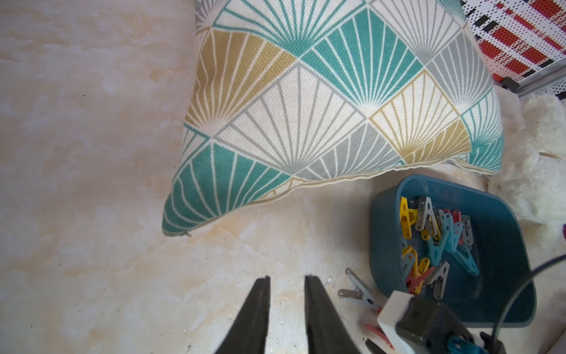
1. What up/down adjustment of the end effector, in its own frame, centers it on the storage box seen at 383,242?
down: 9.7 centimetres
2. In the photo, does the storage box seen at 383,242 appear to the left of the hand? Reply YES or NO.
NO
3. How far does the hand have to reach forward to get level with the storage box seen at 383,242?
12.5 centimetres
